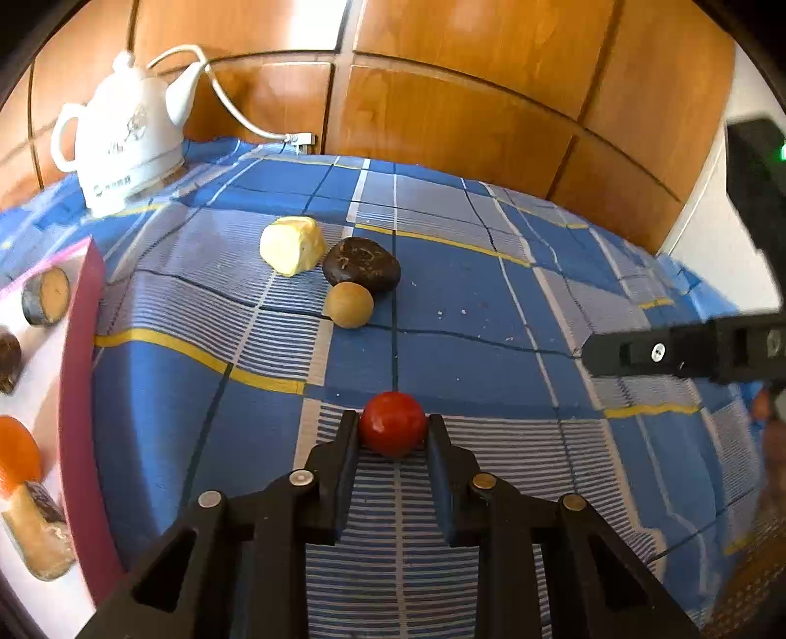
Discarding the one that sits higher in the picture, which of the pale yellow fruit chunk or the small red round fruit located at (392, 429) is kept?
the small red round fruit
If the gripper ignored the item closer to the image's bottom edge, which of the small red round fruit located at (392, 429) or the small tan ball-shaped fruit located at (350, 305) would it pick?
the small tan ball-shaped fruit
